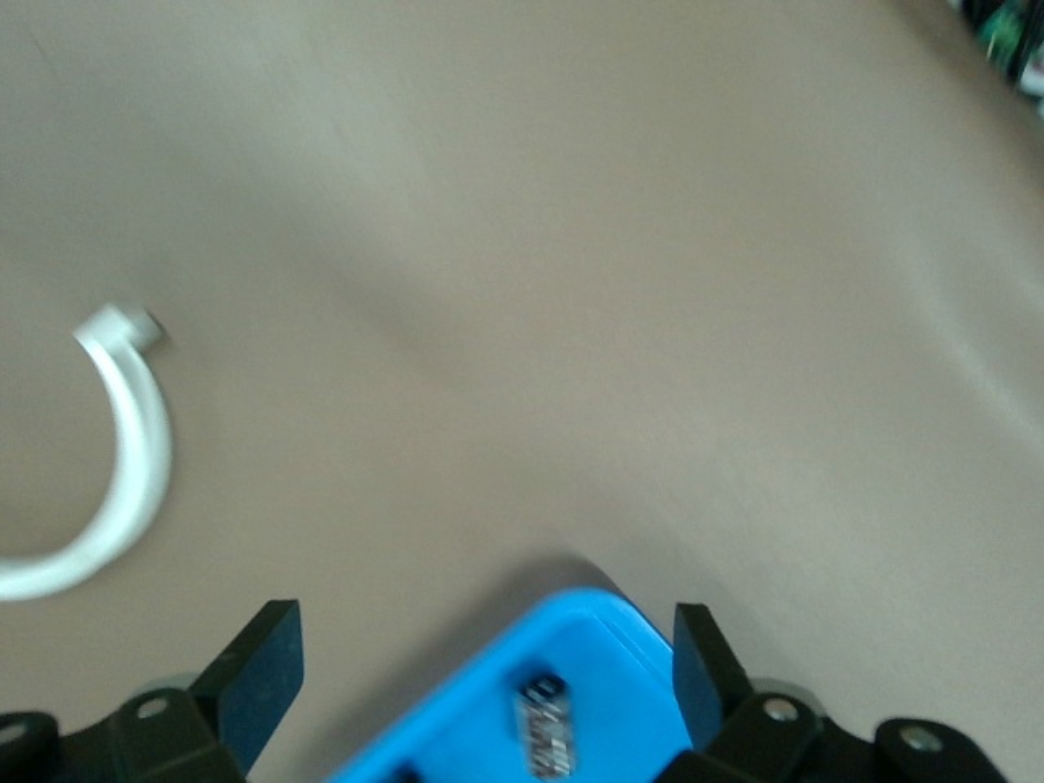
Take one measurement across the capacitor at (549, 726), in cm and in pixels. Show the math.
Real size ≈ 2.8 cm
Opposite edges: (519, 729), (571, 724)
Apparent size = √((571 - 519)² + (729 - 724)²) = 52 px
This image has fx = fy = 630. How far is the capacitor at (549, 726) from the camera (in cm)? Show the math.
Distance from the camera = focal length · real size / apparent size = 630 · 2.8 / 52 = 33.9 cm
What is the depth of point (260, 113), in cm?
31.7
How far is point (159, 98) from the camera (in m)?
0.314
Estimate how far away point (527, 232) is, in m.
0.329
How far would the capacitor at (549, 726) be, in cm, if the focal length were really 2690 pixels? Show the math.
Distance from the camera = focal length · real size / apparent size = 2690 · 2.8 / 52 = 144.8 cm
